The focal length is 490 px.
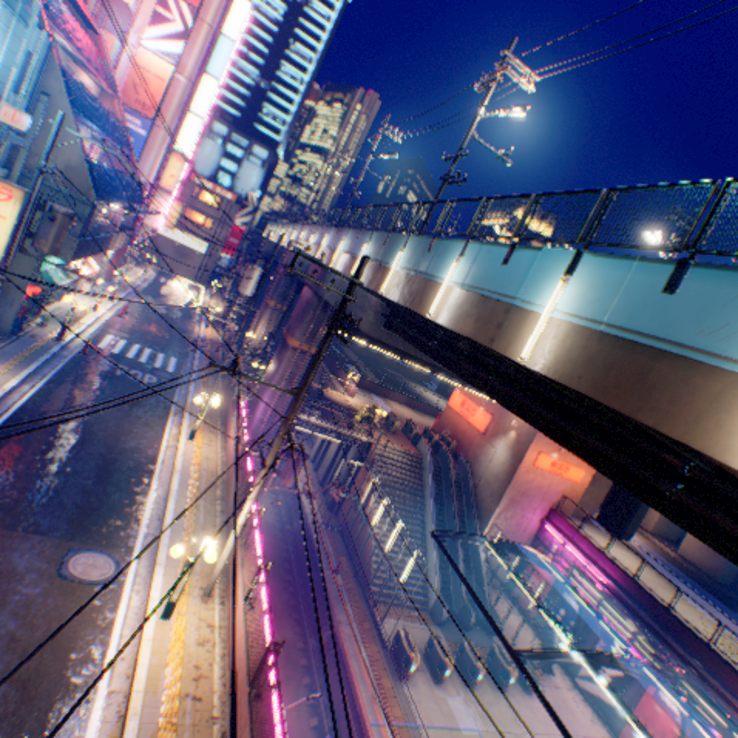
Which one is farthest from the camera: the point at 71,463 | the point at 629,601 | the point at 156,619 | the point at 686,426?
the point at 629,601

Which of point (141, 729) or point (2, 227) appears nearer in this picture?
point (141, 729)

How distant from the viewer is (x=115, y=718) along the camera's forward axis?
990 cm

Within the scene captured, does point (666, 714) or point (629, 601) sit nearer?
point (666, 714)

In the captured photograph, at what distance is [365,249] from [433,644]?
1979 cm

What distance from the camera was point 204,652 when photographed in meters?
11.9

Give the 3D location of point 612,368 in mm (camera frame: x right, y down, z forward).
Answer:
(4035, -15, 7821)

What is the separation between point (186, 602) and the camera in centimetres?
1318

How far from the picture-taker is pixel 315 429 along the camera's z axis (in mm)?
35642

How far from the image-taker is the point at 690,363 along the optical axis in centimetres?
660

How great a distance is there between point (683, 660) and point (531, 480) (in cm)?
1319

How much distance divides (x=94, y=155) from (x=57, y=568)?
30074mm

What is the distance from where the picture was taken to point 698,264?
7.02 metres

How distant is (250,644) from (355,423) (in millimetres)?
23573

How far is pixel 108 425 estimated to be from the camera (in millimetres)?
20922

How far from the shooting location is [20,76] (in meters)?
19.6

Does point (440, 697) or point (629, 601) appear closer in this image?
point (440, 697)

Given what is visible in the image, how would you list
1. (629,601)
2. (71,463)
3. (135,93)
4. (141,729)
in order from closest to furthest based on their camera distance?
1. (141,729)
2. (71,463)
3. (629,601)
4. (135,93)

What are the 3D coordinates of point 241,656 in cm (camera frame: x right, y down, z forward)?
(-279, 645, 1130)

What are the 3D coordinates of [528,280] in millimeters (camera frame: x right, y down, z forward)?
(3616, -1989, 10795)

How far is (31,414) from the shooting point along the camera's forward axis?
19.2 metres

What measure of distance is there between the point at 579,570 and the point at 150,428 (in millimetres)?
22776

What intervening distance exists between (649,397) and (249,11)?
1942 inches
